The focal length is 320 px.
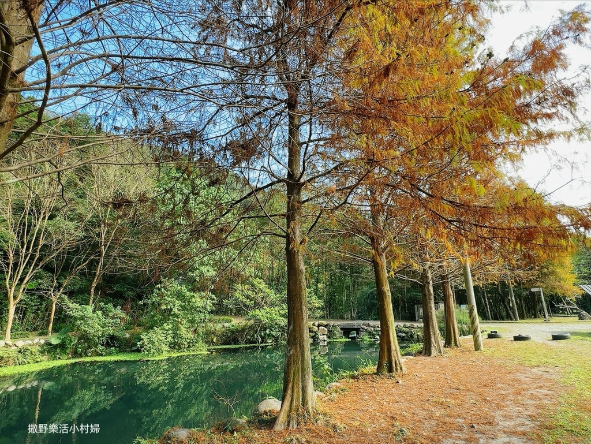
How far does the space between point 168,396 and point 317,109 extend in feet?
22.9

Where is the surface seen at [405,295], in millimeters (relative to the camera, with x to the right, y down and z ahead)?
(6347, 4265, 18750)

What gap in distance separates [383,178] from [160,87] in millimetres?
1722

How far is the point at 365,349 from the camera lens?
39.7 ft

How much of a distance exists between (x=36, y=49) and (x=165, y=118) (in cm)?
94

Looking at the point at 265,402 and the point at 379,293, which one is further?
the point at 379,293

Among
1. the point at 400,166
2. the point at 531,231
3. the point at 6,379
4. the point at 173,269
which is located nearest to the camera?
the point at 531,231

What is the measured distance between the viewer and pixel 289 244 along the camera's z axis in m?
3.95

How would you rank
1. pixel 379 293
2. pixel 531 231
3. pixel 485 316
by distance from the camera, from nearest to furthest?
pixel 531 231
pixel 379 293
pixel 485 316

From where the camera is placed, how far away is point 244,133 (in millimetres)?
3637

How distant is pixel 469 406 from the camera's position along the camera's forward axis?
394cm

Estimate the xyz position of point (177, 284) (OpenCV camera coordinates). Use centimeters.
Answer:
(-417, 220, 1148)

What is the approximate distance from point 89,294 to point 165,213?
13011mm

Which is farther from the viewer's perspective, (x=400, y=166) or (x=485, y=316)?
(x=485, y=316)

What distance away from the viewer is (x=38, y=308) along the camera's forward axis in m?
12.5

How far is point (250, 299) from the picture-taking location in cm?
1305

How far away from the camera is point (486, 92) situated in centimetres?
256

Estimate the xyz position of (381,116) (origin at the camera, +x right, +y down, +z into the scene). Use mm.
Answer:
(665, -820, 2521)

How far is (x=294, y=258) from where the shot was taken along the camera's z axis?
3.90 meters

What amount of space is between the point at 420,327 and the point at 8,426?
527 inches

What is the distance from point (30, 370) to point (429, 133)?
1146 centimetres

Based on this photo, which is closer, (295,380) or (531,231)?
(531,231)

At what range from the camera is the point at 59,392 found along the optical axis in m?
7.22
